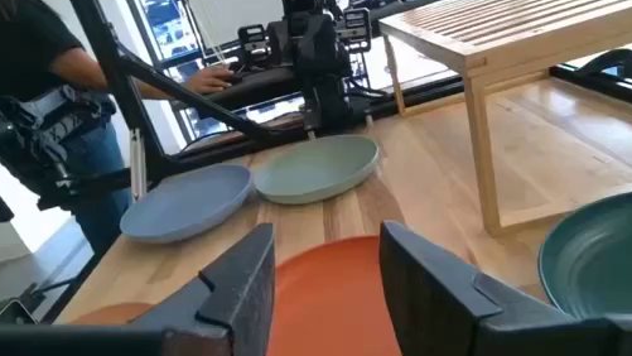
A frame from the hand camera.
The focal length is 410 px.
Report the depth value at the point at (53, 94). About 83.4 cm
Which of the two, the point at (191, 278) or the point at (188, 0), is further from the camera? The point at (188, 0)
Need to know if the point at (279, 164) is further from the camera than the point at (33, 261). No
